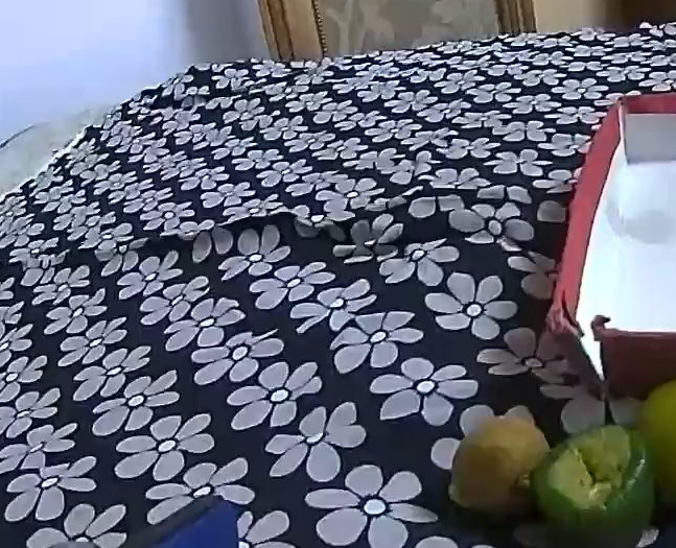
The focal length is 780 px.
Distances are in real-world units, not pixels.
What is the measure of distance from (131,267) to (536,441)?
27.0 cm

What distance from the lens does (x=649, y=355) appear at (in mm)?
206

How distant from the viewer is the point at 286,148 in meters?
0.53

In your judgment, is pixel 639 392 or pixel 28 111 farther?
pixel 28 111

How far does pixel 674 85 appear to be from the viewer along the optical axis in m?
0.48

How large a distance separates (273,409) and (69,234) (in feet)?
0.85

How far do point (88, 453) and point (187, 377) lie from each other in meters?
0.05

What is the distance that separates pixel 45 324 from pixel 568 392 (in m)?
0.27

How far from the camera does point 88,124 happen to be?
72.0 cm

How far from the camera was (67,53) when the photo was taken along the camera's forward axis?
934 mm

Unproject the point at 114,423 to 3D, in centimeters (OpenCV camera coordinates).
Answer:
(-8.7, 5.5, 28.7)

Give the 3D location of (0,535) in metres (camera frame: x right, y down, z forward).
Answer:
(-0.116, 0.084, 0.233)

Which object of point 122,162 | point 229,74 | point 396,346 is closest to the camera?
point 396,346

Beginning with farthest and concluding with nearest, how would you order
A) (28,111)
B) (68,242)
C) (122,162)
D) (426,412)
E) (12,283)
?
(28,111)
(122,162)
(68,242)
(12,283)
(426,412)

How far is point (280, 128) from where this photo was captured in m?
0.57

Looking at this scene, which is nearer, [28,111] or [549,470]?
[549,470]

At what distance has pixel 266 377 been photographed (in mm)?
291

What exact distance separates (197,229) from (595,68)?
12.25 inches

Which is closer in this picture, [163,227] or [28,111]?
[163,227]

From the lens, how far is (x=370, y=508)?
21.4 centimetres

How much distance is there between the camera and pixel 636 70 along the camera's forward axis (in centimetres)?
51.2

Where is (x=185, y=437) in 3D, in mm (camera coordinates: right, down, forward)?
(-56, 57, 271)

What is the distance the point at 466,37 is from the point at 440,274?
85.1 centimetres
